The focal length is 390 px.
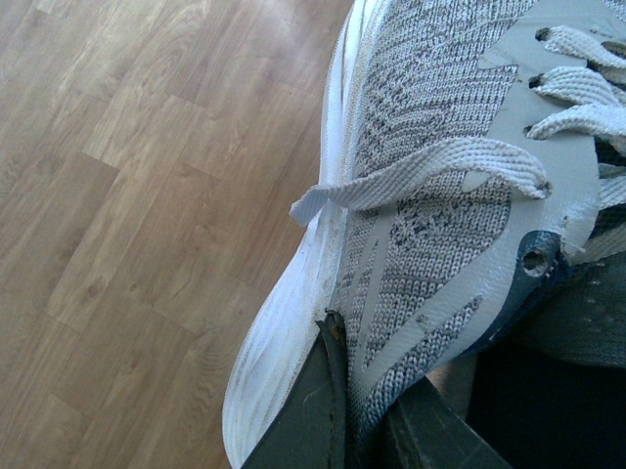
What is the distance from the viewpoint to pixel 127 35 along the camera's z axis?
81.7 cm

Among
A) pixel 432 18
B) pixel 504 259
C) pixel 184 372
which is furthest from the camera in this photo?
pixel 184 372

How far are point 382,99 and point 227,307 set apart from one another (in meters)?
0.61

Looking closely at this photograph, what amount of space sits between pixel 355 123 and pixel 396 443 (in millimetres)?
88

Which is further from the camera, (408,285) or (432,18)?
(432,18)

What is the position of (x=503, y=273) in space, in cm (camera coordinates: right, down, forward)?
(3.3, 0.6, 6.8)

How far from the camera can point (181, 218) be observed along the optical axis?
0.72 metres

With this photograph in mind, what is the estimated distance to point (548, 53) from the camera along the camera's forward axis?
0.284 ft

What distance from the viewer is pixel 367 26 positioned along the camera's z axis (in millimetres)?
125

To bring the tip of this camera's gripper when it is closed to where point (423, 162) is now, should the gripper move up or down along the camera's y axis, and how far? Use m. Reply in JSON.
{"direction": "up", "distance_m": 0.037}

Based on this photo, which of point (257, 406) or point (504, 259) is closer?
point (504, 259)

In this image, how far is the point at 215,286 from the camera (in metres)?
0.68

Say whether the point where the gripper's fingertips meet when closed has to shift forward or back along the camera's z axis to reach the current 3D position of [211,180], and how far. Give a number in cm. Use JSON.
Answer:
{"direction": "forward", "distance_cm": 62.1}

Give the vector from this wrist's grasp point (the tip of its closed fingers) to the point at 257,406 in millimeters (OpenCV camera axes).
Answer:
(-26, 31, 21)

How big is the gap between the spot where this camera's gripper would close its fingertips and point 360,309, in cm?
2.3

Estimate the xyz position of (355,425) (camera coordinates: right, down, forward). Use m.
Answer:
(0.008, 0.035, 0.072)

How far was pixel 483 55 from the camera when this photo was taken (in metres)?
0.09

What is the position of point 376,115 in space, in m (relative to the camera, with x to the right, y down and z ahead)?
(0.017, -0.034, 0.106)

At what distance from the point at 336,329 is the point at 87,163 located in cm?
84.9

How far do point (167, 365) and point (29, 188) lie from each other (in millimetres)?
479

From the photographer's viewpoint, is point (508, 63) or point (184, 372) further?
point (184, 372)

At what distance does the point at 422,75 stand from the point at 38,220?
892 millimetres

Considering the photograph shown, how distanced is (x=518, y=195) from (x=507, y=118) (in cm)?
2.0

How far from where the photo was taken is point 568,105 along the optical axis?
0.08m

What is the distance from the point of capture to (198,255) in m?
0.70

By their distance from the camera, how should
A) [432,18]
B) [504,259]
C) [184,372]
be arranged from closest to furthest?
[504,259], [432,18], [184,372]

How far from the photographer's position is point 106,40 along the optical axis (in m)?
0.82
